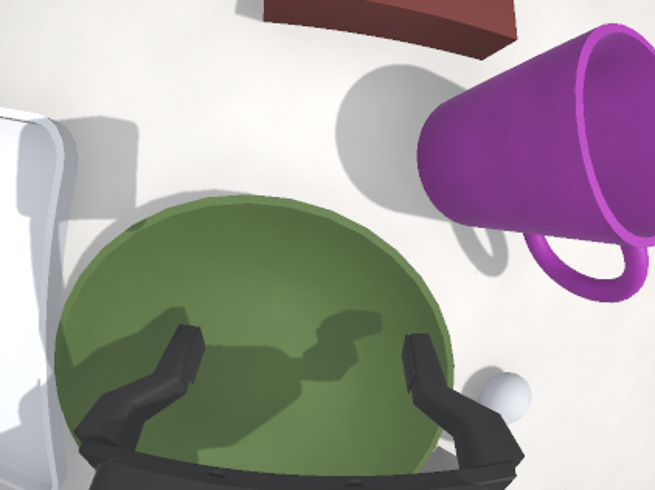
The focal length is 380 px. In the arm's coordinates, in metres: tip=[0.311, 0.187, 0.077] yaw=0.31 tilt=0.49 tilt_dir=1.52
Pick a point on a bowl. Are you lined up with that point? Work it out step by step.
Bowl: at (269, 338)
Spot straight below the gripper: (294, 319)
Gap right in the image ≈ -0.011 m
Gap up in the image ≈ -0.009 m
Image right, in the arm's axes = (cos(yaw), sin(yaw)) = (cos(0.31), sin(0.31)) = (0.952, 0.305)
Image up, in the arm's axes = (-sin(yaw), cos(yaw)) = (-0.305, 0.952)
Move = gap right × image right + gap up × image up = -0.011 × (0.952, 0.305) + (-0.009) × (-0.305, 0.952) = (-0.008, -0.012) m
Target = tip + move = (0.311, 0.187) + (-0.008, -0.012) = (0.303, 0.175) m
Distance to move = √((-0.008)² + (-0.012)²) = 0.014 m
Lined up (within 0.02 m)? 0.014 < 0.02, so yes
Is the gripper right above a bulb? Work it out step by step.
Bulb: at (506, 396)
Spot straight below the gripper: (294, 319)
Gap right in the image ≈ 0.105 m
Gap up in the image ≈ -0.043 m
Image right, in the arm's axes = (cos(yaw), sin(yaw)) = (cos(0.31), sin(0.31)) = (0.952, 0.305)
Image up, in the arm's axes = (-sin(yaw), cos(yaw)) = (-0.305, 0.952)
Move = gap right × image right + gap up × image up = 0.105 × (0.952, 0.305) + (-0.043) × (-0.305, 0.952) = (0.113, -0.009) m
Target = tip + move = (0.311, 0.187) + (0.113, -0.009) = (0.424, 0.178) m
Distance to move = √(0.113² + (-0.009)²) = 0.113 m
Lined up (within 0.02 m)? 0.113 ≥ 0.02, so no
